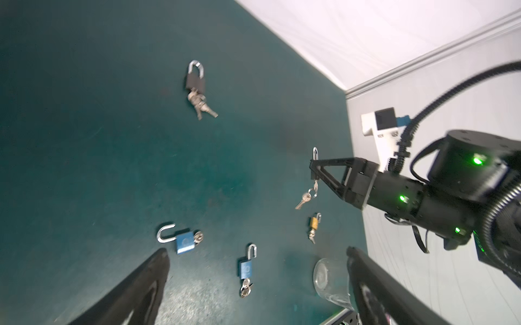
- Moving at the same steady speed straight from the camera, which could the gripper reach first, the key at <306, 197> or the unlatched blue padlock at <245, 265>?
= the unlatched blue padlock
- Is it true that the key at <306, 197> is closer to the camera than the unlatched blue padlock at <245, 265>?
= no
